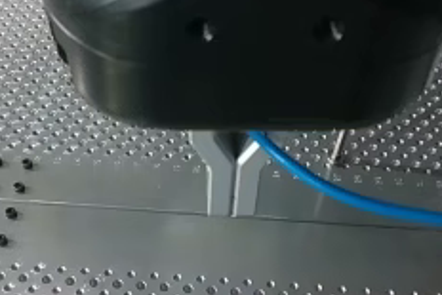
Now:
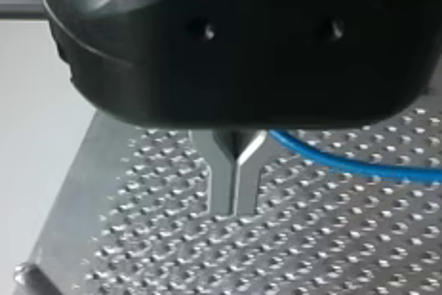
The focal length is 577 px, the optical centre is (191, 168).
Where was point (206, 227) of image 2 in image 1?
out of view
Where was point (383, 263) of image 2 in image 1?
out of view
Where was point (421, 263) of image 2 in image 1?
out of view
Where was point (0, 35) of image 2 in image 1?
out of view
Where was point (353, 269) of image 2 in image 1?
out of view
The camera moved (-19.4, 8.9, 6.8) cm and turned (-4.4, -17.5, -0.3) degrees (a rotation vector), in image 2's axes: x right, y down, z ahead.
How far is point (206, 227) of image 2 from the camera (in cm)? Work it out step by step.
In image 1: out of view, so can't triangulate
Estimated depth ≈ 44.2 cm
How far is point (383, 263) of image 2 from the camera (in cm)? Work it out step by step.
In image 1: out of view, so can't triangulate
Estimated depth ≈ 39.4 cm
